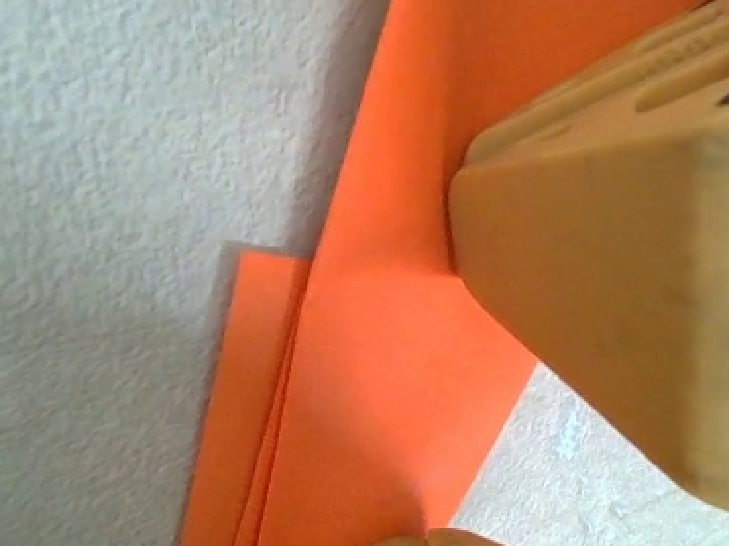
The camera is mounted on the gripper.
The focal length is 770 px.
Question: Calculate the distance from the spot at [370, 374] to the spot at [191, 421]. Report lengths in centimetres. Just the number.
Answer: 2.0

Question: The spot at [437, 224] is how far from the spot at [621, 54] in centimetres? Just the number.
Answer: 3.2

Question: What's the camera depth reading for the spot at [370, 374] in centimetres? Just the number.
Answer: 8.5

